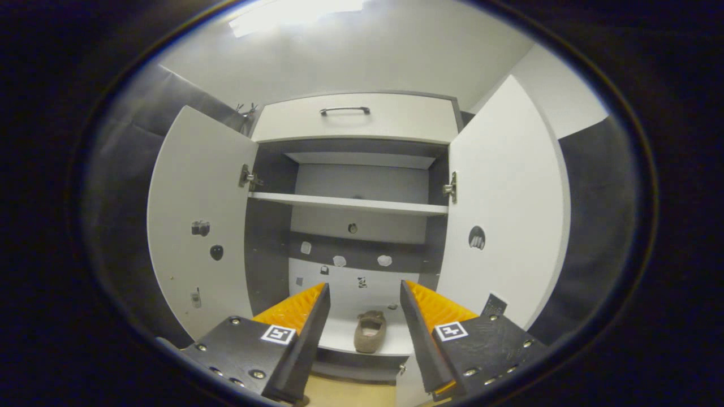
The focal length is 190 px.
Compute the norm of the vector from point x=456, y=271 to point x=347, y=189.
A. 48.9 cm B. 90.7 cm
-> A. 48.9 cm
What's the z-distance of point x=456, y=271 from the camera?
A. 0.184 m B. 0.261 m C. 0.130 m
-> B. 0.261 m
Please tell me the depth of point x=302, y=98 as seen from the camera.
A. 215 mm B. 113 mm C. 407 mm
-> C. 407 mm
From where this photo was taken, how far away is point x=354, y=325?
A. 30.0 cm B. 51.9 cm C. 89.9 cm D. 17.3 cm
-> B. 51.9 cm
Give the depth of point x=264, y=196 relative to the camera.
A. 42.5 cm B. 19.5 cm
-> A. 42.5 cm
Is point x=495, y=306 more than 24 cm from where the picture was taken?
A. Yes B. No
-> B. No
